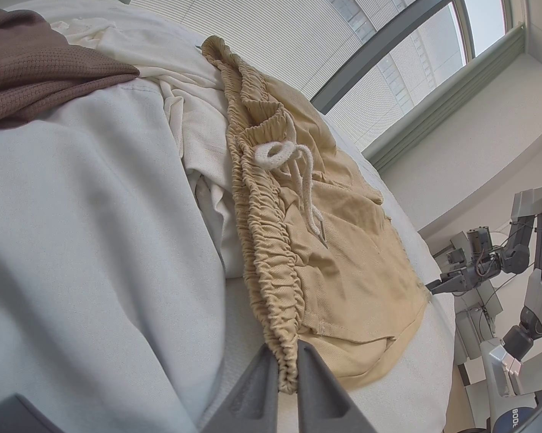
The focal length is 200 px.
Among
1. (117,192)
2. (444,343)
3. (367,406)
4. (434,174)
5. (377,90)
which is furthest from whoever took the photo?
(434,174)

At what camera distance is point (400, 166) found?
5.968 feet

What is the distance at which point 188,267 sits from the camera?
74mm

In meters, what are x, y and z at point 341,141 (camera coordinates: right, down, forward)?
(0.329, -0.366, 0.883)

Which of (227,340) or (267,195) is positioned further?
(267,195)

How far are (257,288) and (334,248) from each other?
109mm

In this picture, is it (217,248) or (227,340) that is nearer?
(227,340)

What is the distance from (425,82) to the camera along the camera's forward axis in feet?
4.152

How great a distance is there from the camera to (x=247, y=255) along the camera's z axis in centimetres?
9.0

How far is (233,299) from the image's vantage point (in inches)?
3.82

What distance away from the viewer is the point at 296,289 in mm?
88

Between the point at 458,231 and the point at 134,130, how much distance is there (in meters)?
2.728

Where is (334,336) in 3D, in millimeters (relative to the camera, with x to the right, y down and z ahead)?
(36, 67, 95)

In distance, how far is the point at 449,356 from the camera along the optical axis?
25.3cm

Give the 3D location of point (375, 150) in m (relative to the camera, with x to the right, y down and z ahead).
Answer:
(0.967, -0.641, 1.673)

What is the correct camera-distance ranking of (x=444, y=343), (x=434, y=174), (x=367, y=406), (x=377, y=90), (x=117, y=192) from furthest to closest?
1. (x=434, y=174)
2. (x=377, y=90)
3. (x=444, y=343)
4. (x=367, y=406)
5. (x=117, y=192)

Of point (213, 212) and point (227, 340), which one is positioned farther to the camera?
point (213, 212)

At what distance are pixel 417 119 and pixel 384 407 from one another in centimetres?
209.9

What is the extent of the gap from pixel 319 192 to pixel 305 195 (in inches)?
2.98

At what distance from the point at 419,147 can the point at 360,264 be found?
222.9 centimetres

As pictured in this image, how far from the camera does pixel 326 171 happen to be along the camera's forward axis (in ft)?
0.980

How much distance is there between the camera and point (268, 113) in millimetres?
141

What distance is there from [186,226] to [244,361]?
6.9 centimetres
